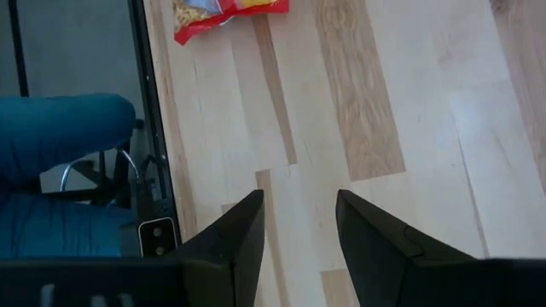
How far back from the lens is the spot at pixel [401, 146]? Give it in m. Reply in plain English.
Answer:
Seen from the camera, the spot at pixel [401, 146] lies at a depth of 0.229 m.
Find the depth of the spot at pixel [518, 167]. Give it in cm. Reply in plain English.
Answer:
The spot at pixel [518, 167] is at a depth of 20.3 cm.
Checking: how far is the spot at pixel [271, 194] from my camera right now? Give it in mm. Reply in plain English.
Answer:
The range from the camera to the spot at pixel [271, 194] is 263 mm.
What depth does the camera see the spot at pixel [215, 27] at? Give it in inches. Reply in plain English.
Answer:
The spot at pixel [215, 27] appears at a camera distance of 11.4 in.
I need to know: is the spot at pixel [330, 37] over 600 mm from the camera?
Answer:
no
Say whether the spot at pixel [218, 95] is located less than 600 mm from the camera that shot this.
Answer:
yes
